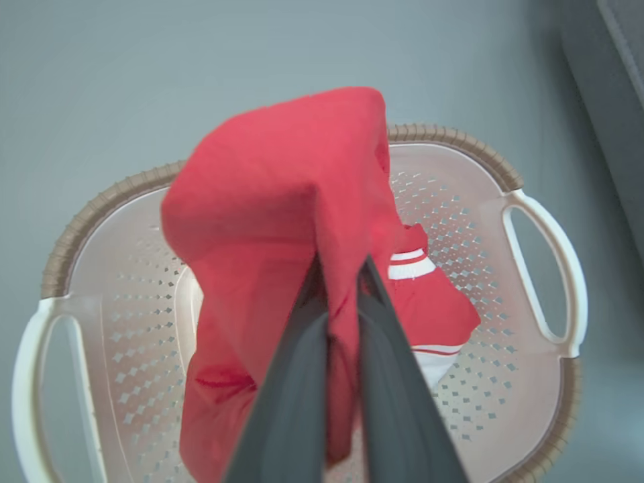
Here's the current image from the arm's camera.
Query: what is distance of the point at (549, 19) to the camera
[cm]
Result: 42.8 cm.
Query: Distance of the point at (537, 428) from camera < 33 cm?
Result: Yes.
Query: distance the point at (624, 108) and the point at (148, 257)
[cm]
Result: 48.2 cm.
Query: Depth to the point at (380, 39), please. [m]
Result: 0.396 m.
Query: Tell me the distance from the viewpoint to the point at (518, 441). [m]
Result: 0.194 m.
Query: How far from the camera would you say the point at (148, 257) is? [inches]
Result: 9.2 in.
